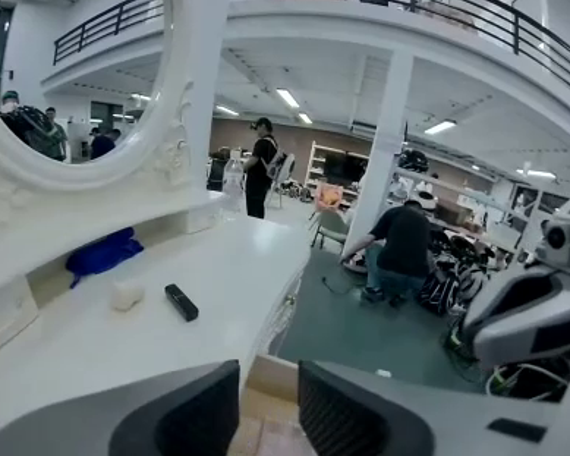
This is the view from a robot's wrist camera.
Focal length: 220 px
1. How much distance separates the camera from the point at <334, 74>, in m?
3.293
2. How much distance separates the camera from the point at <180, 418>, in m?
0.056
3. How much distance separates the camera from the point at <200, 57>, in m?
0.580
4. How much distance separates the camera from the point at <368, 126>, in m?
4.437
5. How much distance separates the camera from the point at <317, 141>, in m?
4.757
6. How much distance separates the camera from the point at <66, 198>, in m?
0.304
